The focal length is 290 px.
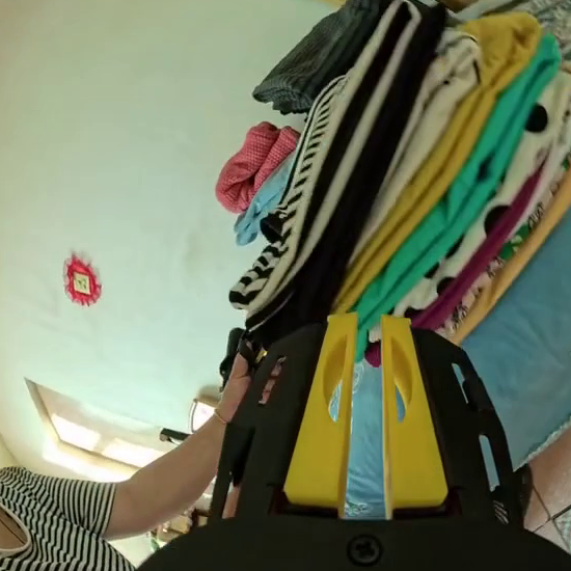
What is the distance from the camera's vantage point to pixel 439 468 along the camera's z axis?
0.174 feet

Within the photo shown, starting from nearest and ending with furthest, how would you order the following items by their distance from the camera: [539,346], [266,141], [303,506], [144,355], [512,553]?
[512,553] < [303,506] < [539,346] < [266,141] < [144,355]

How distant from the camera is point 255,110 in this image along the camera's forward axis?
43.16 inches

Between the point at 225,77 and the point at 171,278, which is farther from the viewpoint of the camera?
the point at 171,278

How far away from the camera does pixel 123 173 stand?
122.2cm

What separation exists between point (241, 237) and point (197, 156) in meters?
0.608

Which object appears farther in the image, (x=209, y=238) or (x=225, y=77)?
(x=209, y=238)

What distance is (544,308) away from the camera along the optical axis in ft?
0.681

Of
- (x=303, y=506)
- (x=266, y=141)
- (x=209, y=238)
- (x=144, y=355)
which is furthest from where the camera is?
(x=144, y=355)

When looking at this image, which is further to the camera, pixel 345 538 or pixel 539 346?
pixel 539 346

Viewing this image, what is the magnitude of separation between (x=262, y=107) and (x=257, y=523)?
1.295 m

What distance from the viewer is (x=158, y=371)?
5.636 ft

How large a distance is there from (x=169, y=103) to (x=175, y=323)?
105.2cm

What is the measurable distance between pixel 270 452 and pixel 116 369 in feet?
6.734

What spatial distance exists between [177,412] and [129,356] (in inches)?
20.85

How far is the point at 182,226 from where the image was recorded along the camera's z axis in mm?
1319

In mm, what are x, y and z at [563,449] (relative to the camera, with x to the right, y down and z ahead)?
(655, 393, 405)

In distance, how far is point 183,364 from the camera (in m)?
1.681

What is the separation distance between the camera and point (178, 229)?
4.357 feet

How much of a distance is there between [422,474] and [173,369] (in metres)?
1.855

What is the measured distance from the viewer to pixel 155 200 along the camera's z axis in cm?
127.2

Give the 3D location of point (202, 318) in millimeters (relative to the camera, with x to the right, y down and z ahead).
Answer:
(-438, 161, 1530)

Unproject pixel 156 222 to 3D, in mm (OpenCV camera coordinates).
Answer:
(-605, -293, 1314)
